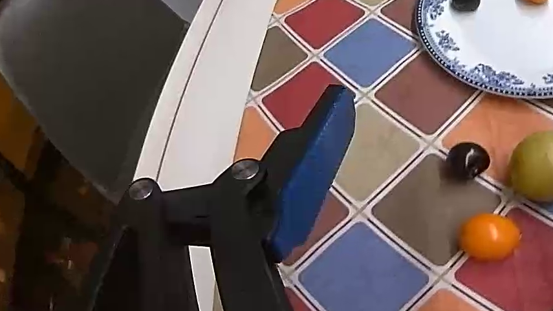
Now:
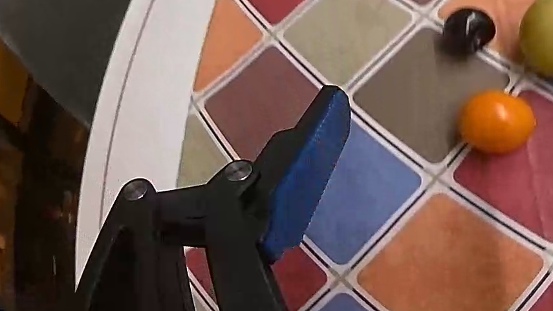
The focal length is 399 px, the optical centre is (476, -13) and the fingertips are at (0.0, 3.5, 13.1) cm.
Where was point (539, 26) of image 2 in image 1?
[526, 159]
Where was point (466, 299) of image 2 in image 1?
out of view
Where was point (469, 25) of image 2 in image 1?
[468, 159]
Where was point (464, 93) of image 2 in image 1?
[463, 212]
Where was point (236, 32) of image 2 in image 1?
[262, 144]
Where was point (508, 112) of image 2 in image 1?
[498, 230]
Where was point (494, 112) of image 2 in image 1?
[487, 229]
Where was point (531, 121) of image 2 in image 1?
[517, 235]
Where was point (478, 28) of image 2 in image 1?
[475, 161]
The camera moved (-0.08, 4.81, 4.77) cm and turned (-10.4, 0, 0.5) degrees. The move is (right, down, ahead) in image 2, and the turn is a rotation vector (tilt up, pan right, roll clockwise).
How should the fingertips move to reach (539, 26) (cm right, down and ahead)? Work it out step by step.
Same point in image 1: (526, 159)
Lens distortion: too large to triangulate
Estimated depth ≈ 20.5 cm
Right of the camera = (x − centre x) × depth ÷ focal length = (539 − 476) × 20.5 ÷ 399 = 3.2 cm
Down from the camera = (y − centre y) × depth ÷ focal length = (26 − (-13)) × 20.5 ÷ 399 = 2.0 cm
Offset = (right, down, depth) − fingertips = (3.2, 2.0, 20.5) − (0.0, 3.5, 13.1) = (3.2, -1.5, 7.4) cm
Between the fingers? no
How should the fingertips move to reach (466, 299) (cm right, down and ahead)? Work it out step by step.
Same point in image 1: out of view, so can't triangulate
Estimated depth ≈ 14.7 cm
Right of the camera ≈ -0.5 cm
Down from the camera ≈ 14.9 cm
Offset = (right, down, depth) − fingertips = (-0.5, 14.9, 14.7) − (0.0, 3.5, 13.1) = (-0.5, 11.4, 1.6) cm
Between the fingers? no
